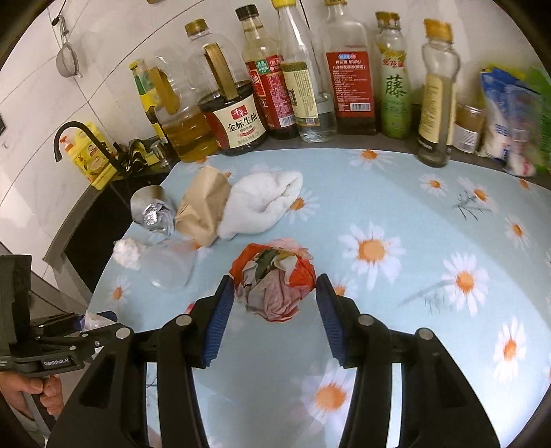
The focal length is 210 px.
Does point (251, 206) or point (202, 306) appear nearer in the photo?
point (202, 306)

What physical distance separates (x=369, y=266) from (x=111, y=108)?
0.817 metres

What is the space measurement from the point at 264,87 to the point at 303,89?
2.71 inches

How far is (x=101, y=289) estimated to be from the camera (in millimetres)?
261

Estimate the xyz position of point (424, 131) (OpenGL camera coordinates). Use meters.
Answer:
(0.196, 0.125, -0.200)

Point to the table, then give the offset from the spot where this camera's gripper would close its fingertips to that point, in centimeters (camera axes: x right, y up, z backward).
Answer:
(396, 193), offset (14.3, 7.8, -8.6)

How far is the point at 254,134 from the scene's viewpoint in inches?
13.23

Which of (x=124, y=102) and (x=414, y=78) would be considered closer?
(x=414, y=78)

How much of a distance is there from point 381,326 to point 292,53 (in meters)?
0.302

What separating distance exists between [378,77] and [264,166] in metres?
0.228

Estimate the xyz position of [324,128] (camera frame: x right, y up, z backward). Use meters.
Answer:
(0.078, 0.154, -0.292)

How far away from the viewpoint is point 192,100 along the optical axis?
1.039 feet

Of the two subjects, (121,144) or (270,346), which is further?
(121,144)

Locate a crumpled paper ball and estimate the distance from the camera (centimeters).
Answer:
(274,279), 10.0 centimeters

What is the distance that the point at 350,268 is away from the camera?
0.597 feet

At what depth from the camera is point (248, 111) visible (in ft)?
0.997

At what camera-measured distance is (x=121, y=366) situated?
0.043 metres

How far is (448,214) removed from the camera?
6.92 inches

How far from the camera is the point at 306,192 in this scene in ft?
0.840
